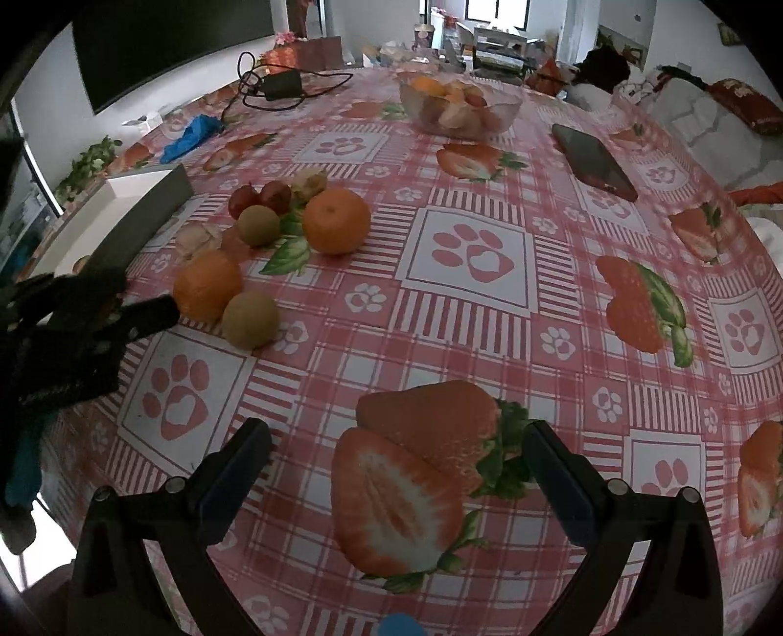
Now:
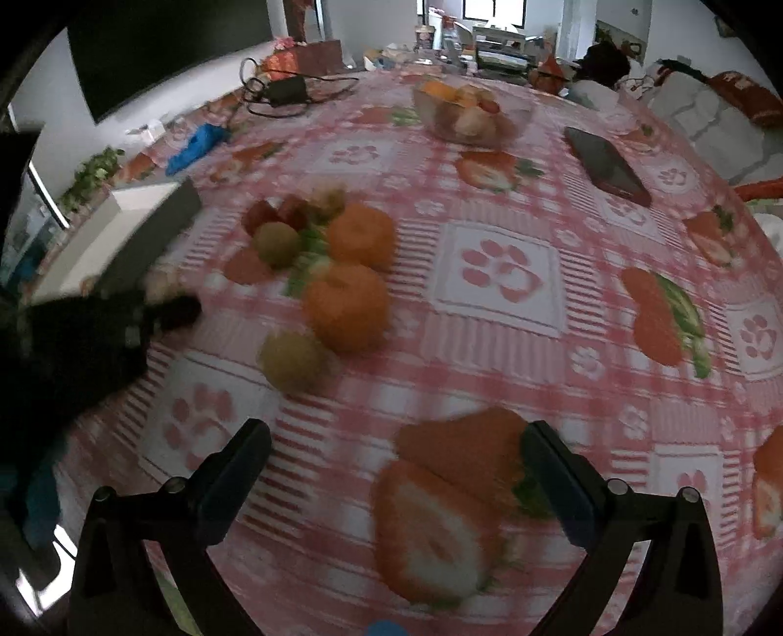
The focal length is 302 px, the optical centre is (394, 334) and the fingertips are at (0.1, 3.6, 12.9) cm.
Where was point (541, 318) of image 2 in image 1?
[512, 299]
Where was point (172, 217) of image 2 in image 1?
[163, 203]
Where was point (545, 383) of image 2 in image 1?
[513, 360]
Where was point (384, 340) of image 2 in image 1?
[351, 313]
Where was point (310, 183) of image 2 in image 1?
[296, 171]
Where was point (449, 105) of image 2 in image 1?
[435, 99]
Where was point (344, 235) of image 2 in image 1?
[318, 217]
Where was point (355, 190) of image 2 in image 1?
[338, 178]
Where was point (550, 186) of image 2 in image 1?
[531, 177]
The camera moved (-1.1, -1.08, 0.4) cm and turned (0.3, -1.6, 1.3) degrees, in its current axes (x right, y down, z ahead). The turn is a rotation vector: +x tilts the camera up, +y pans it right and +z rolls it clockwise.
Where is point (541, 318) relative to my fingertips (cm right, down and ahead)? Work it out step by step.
In image 1: (512, 299)
Lens distortion: small
With the camera's turn undone = (512, 299) rotated by (-0.3, 1.6, -1.3) degrees = (521, 297)
Parallax in y = 297 − 318 = -21 px
Pixels from centre = 297 − 334 = -37 px
Depth = (focal length × move down − pixels from centre × move ahead) / parallax = (302 × (-1.08) − (-37) × 0.4) / (-21) = (-326.16 − (-14.8)) / (-21) = -311.36 / (-21) = 14.8 cm
Right of the camera ≈ 7.9 cm
Down from the camera ≈ -0.8 cm
From the fingertips = (right, down, depth) − fingertips = (7.9, -0.8, 14.8) − (0.1, 3.6, 12.9) = (7.8, -4.4, 1.9) cm
Would the fingertips close on that exact spot? no
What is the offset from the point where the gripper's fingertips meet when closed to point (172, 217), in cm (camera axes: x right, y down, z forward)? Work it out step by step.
In image 1: (163, 203)
Lens distortion: too large to triangulate
Depth by eye ≈ 18.5 cm
Right of the camera ≈ -18.2 cm
Down from the camera ≈ -9.5 cm
From the fingertips = (right, down, depth) − fingertips = (-18.2, -9.5, 18.5) − (0.1, 3.6, 12.9) = (-18.3, -13.1, 5.6) cm
Would the fingertips close on that exact spot? no
